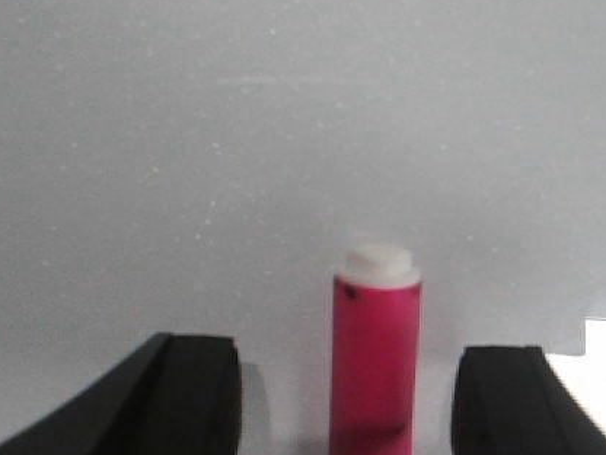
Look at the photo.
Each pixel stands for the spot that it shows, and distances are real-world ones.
The Euclidean distance from the spot at x=478, y=164 to the spot at x=449, y=15 measures 0.03m.
Measured point to point, the spot at x=401, y=253 and the spot at x=209, y=0 are 0.06m apart.
The distance between the lens and the spot at x=168, y=273 is 0.14m.
The spot at x=449, y=15 is at a depth of 0.13m.
From where the picture was taken, the spot at x=596, y=219 is about 0.13m away.
The depth of the spot at x=478, y=164 is 0.13m.
